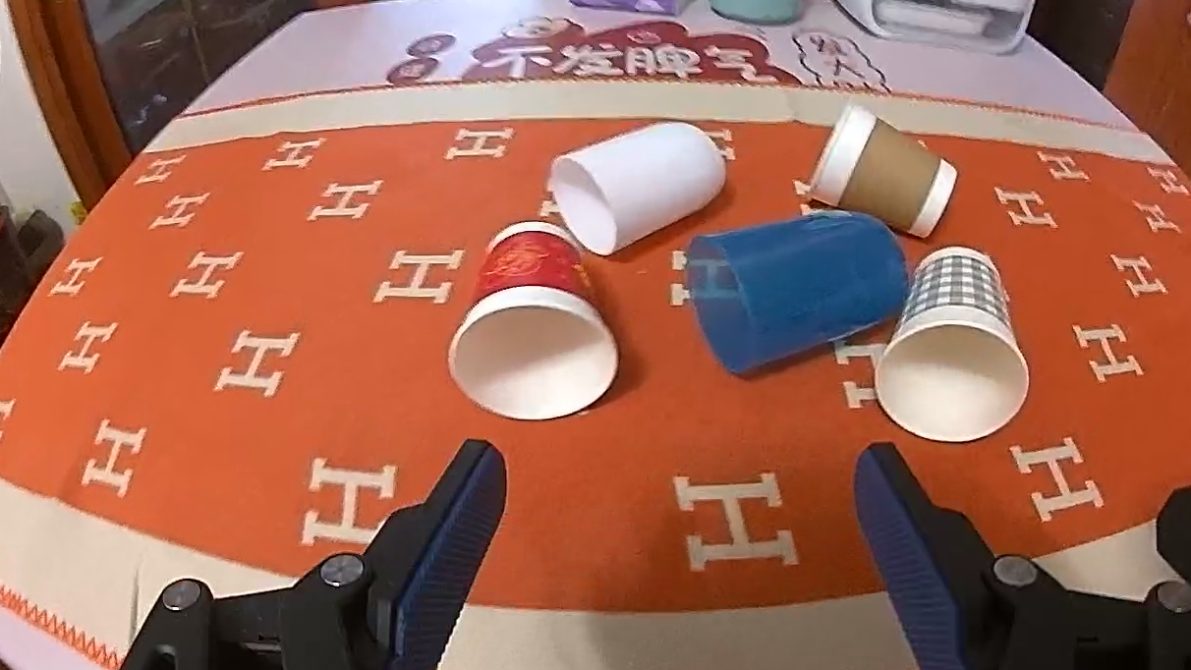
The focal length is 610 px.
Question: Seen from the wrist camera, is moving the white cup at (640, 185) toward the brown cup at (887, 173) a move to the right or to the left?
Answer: right

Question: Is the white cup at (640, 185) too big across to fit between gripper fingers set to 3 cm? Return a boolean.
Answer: True

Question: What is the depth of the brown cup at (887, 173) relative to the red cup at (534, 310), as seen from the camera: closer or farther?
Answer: farther

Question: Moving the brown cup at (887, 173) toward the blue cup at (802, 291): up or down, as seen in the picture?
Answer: down

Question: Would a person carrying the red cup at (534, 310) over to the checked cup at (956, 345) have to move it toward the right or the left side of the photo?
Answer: right

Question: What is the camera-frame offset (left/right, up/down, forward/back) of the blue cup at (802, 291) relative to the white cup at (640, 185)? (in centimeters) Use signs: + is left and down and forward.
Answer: -8.0, 6.0, -6.1

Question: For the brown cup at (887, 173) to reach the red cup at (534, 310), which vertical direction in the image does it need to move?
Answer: down

